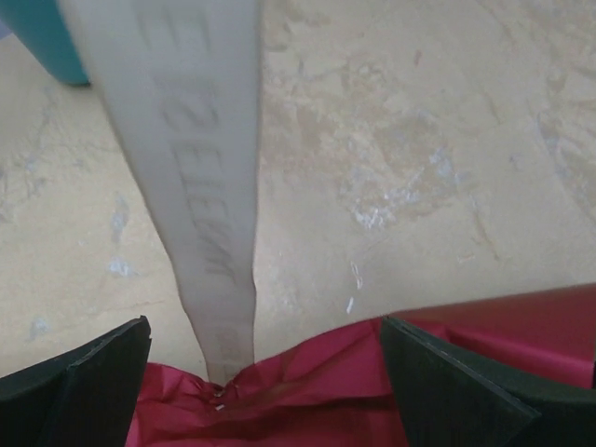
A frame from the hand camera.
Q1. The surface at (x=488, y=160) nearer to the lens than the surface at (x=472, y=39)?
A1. Yes.

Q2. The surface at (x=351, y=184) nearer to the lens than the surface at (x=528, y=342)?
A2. No.

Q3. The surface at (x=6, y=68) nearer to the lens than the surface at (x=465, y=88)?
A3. No.

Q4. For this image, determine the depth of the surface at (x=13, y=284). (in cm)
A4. 28.5 centimetres.

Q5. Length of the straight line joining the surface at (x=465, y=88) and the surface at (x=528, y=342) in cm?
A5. 21.0 centimetres.

